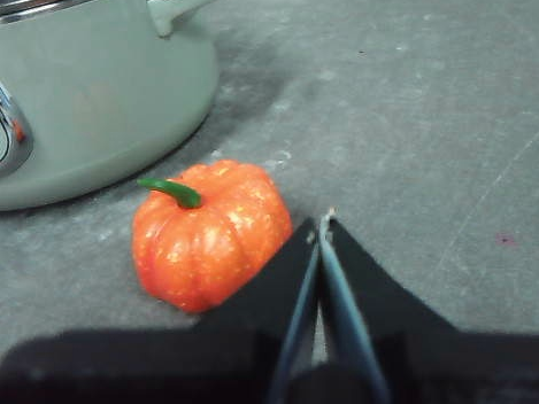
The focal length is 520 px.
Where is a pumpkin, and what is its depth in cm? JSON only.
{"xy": [210, 231], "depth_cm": 24.6}
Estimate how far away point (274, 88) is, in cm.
47.2
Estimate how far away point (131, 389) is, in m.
0.052
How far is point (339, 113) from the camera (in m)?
0.424
